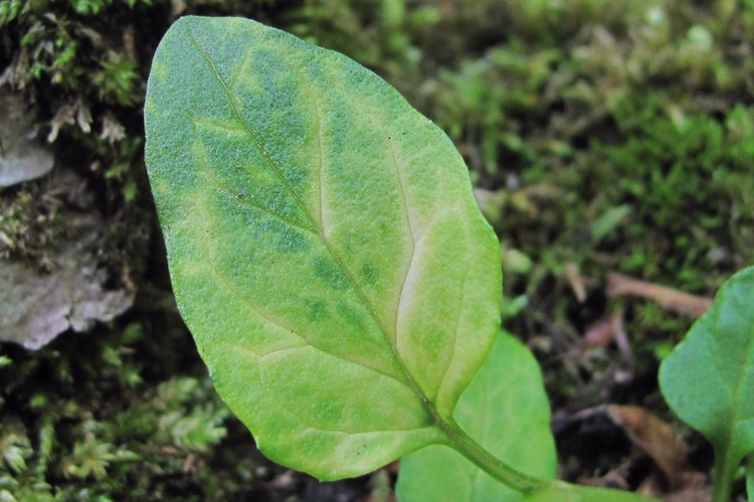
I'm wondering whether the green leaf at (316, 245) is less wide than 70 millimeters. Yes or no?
yes
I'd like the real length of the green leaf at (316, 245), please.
about 43 millimeters
